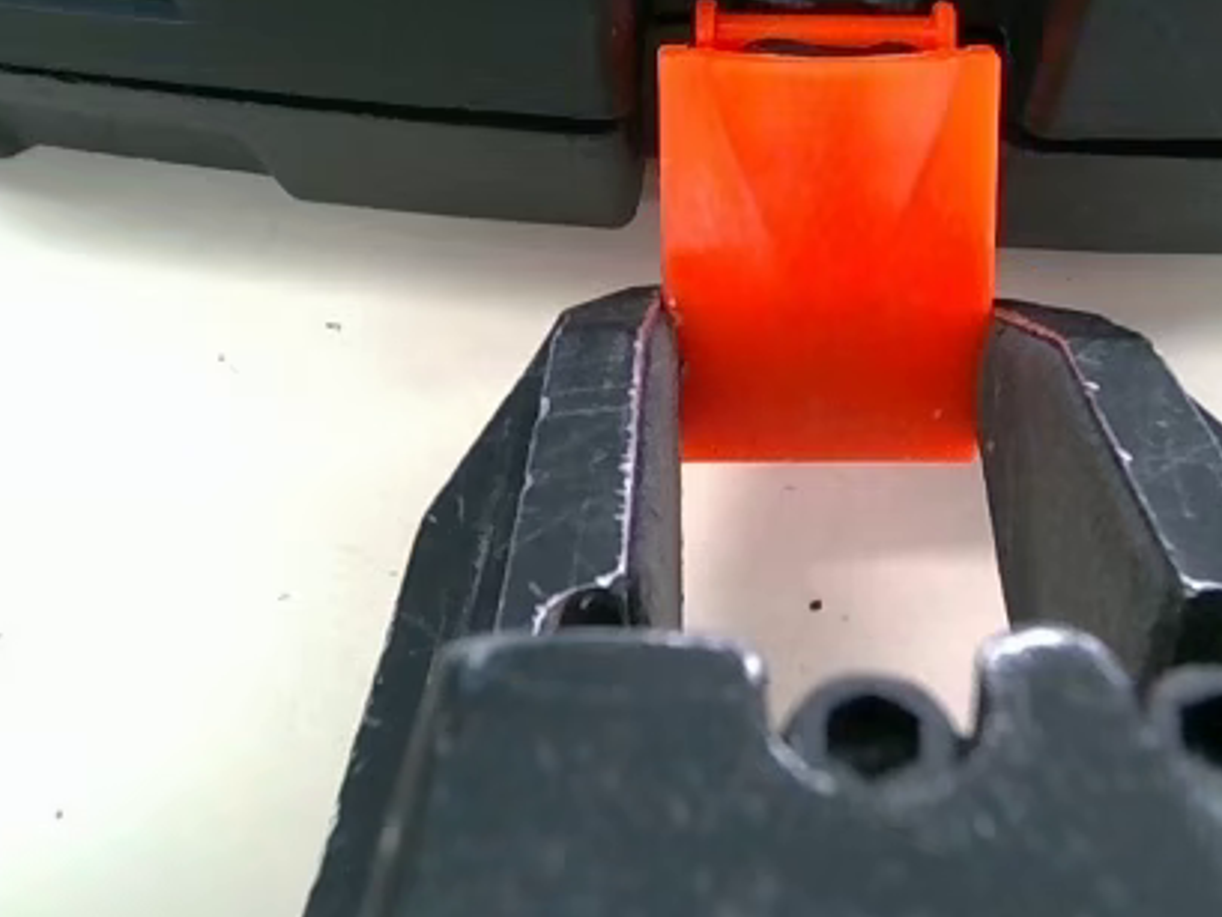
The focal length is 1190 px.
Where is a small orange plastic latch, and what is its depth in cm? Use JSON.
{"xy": [829, 240], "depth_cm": 9.6}
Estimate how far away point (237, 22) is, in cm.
10.2
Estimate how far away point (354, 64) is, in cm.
10.5
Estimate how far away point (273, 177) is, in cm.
14.0
